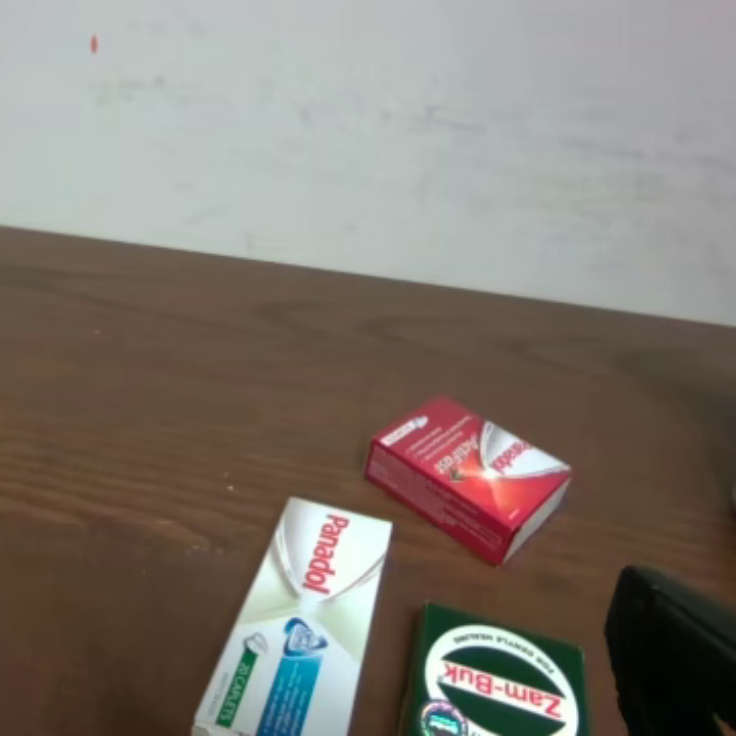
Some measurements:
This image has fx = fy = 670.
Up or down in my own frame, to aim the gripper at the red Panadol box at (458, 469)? For pointing at the red Panadol box at (458, 469), the required vertical shift in gripper coordinates is down.
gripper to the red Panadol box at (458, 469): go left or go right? The red Panadol box at (458, 469)? right.
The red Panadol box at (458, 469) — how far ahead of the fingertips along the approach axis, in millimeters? Approximately 215mm.
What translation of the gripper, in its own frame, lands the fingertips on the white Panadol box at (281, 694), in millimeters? Move 1mm to the right, 131mm down and 87mm forward.
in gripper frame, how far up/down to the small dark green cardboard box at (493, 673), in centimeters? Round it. Go 14cm down.
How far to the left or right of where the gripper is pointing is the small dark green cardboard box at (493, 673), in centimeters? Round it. Roughly 8cm to the right.
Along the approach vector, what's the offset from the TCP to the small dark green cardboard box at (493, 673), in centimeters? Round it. Approximately 10cm.
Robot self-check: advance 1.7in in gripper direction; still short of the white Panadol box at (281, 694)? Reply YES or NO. YES.
